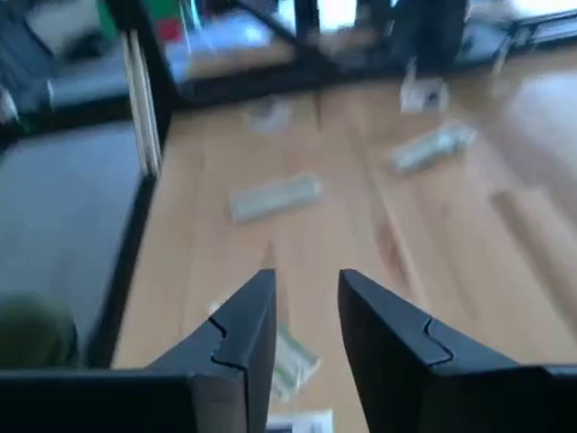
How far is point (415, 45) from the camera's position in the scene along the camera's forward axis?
0.496 metres

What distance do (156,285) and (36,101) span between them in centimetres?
40.1

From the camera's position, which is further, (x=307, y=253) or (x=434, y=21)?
(x=434, y=21)

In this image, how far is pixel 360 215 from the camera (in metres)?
0.351

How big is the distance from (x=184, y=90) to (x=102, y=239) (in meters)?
0.238

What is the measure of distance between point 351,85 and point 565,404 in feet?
1.673

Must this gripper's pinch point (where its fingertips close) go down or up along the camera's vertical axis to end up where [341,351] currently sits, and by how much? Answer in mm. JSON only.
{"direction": "down", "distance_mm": 74}

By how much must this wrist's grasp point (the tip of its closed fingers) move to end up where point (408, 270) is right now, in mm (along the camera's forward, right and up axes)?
(197, 87, -23)

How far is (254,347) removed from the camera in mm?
64

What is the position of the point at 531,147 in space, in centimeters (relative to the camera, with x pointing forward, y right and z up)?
(38.1, 23.4, 6.7)

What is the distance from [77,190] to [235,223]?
5.514 feet

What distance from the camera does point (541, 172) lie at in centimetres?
35.6

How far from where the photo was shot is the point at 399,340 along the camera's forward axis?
6.7 cm

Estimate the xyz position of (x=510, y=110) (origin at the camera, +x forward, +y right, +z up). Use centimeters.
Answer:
(42.6, 23.8, 11.4)

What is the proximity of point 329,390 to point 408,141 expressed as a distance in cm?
27.0

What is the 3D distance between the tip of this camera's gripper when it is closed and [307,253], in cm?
22.1

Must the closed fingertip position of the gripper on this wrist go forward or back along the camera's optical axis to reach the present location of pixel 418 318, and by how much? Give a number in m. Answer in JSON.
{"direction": "back", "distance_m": 0.034}

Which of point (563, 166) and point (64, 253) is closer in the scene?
point (563, 166)

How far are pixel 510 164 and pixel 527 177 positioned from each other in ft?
0.068

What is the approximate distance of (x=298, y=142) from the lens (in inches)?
17.31

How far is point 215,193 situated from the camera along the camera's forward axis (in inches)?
15.72

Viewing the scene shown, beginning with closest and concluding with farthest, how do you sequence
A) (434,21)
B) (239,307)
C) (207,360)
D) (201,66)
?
(207,360) → (239,307) → (434,21) → (201,66)

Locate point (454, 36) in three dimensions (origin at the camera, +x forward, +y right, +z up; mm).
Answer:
(468, 197, 214)

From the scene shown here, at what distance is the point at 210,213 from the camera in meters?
0.379

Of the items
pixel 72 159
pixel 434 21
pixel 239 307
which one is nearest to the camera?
pixel 239 307

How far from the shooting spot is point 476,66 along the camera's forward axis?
483 mm

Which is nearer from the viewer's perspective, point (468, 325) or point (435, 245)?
point (468, 325)
